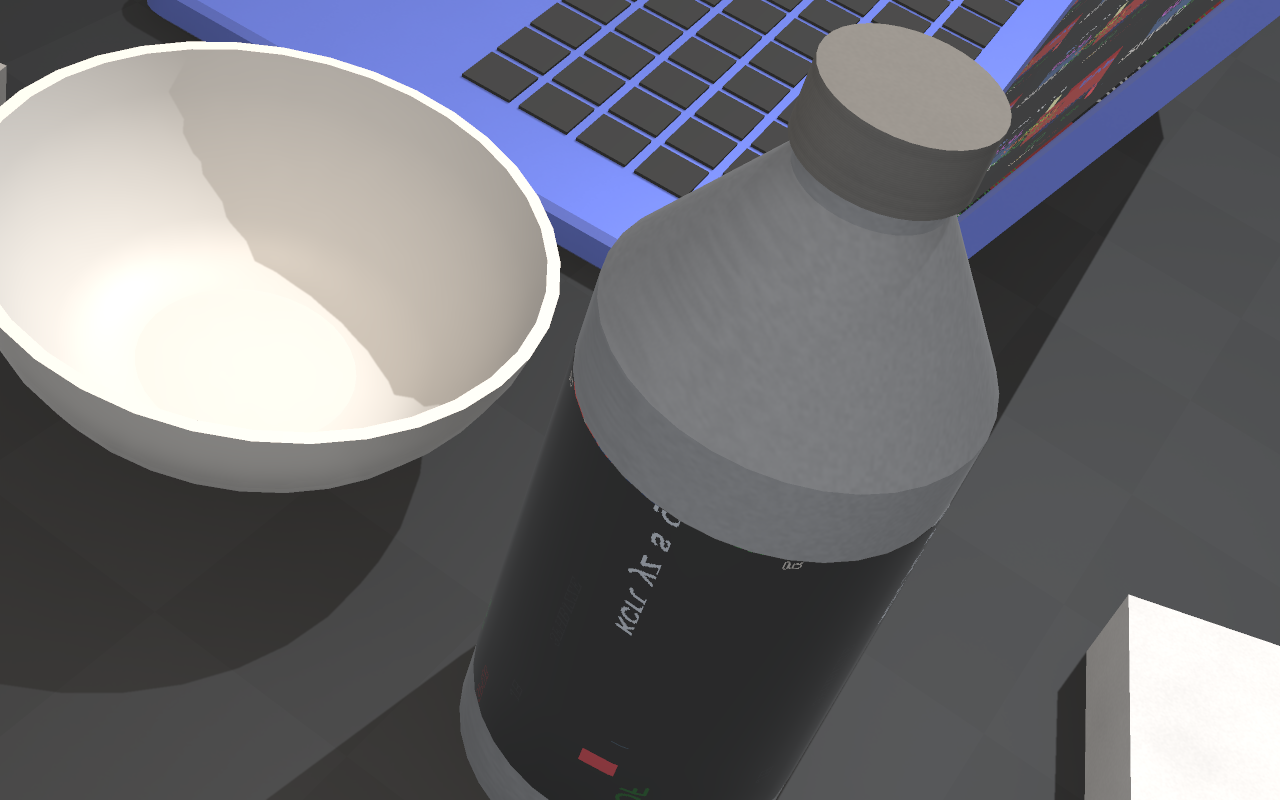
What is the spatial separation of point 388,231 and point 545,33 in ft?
0.382

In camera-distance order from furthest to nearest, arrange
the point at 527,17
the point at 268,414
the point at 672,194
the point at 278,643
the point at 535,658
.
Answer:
the point at 527,17
the point at 672,194
the point at 268,414
the point at 278,643
the point at 535,658

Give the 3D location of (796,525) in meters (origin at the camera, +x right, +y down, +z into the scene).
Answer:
(0.024, 0.019, 0.270)

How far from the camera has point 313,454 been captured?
0.340 meters

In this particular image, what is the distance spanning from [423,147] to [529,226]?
0.040 m

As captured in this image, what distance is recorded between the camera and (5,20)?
1.564ft

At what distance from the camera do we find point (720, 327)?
0.865 feet

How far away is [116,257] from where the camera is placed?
0.411 meters

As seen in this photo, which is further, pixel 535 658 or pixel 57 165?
pixel 57 165

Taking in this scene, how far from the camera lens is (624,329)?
27.4cm

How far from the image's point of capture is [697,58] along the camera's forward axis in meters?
0.530

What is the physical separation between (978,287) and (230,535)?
0.237 metres

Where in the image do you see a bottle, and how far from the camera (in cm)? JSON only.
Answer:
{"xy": [748, 447], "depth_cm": 26.3}

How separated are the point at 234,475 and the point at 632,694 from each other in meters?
0.096

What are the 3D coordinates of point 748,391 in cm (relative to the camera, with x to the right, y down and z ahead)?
(1.6, -0.1, 26.2)

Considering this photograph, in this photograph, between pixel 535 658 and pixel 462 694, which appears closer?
pixel 535 658

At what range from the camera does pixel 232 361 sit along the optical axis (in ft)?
1.332

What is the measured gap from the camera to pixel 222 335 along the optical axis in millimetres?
411
